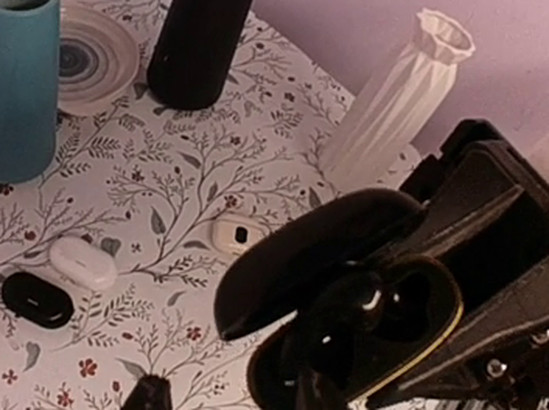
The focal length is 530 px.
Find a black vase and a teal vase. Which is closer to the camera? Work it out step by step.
Black vase: pixel (212, 2), depth ≈ 53.8 cm
Teal vase: pixel (11, 41), depth ≈ 37.7 cm
Depths: 37.7 < 53.8
Closer to the camera: teal vase
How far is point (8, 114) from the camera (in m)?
0.431
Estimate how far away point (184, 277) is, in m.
0.504
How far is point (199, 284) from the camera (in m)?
0.503
